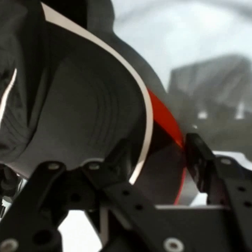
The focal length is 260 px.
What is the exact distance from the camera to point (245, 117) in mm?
164

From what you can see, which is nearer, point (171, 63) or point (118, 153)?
point (118, 153)

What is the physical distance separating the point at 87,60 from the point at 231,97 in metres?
0.094

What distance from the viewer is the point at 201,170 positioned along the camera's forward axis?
0.151m

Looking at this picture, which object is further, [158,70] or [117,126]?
[158,70]

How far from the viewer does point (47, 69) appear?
16.3 centimetres

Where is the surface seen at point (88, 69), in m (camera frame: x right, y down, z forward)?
(-0.024, -0.036, 0.164)

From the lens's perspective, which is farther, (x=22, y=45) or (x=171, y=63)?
(x=171, y=63)

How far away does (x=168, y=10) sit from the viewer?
0.171 metres

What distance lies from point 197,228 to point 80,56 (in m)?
0.122

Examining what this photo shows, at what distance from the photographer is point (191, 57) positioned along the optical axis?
172mm

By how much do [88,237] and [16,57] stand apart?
257 mm

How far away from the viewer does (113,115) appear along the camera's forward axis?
16.5 centimetres

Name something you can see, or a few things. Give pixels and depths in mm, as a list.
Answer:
- swoosh cap [93,105]: 165 mm
- bright red strip [165,117]: 182 mm

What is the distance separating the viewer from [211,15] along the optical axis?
0.157 metres

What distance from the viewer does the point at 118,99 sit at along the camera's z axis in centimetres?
16.4

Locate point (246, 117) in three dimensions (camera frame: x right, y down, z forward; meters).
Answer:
(0.074, -0.005, 0.164)

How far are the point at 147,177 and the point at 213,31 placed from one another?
0.102 m
